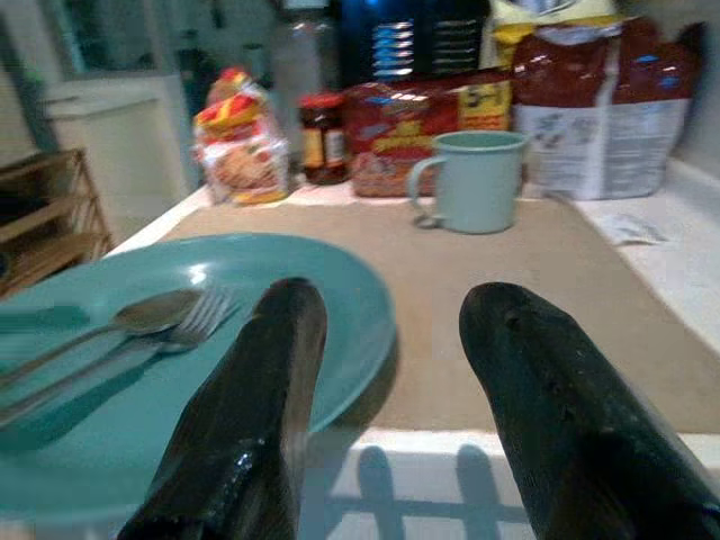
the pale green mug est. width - 0.095 m
